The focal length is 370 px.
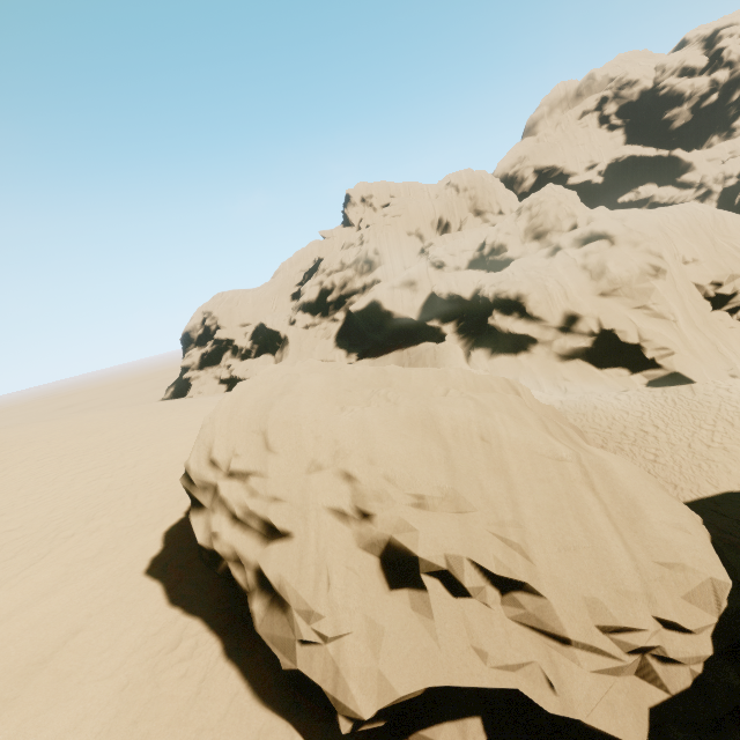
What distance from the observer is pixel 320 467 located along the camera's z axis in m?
6.03

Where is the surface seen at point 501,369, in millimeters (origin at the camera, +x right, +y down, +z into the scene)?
(8230, -36, 23203)

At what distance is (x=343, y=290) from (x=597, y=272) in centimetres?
2911

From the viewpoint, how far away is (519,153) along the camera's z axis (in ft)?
224

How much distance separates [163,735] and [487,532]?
5247 millimetres

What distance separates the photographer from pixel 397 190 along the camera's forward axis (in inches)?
2258

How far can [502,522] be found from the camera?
5.20 meters

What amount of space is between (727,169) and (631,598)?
245 ft

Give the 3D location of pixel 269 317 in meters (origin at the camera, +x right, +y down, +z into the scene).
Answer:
(-14.17, -7.45, 52.41)

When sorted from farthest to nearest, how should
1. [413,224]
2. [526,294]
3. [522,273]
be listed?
1. [413,224]
2. [522,273]
3. [526,294]

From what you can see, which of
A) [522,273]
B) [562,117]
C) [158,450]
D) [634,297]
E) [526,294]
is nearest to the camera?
[158,450]

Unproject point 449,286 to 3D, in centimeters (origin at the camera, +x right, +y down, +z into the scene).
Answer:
(702, -743, 3278)

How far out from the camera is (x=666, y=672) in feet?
14.8

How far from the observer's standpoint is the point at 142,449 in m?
14.9

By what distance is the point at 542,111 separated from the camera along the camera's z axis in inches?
2753

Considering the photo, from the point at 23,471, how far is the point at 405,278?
32.5 metres

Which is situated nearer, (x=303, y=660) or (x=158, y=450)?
(x=303, y=660)

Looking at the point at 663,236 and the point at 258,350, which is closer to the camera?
the point at 663,236

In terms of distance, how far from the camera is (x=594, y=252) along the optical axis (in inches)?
943

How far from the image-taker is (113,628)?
22.0 ft

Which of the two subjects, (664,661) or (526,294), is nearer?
(664,661)

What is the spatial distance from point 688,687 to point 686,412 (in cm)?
1363

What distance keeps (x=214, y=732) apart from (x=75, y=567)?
527cm
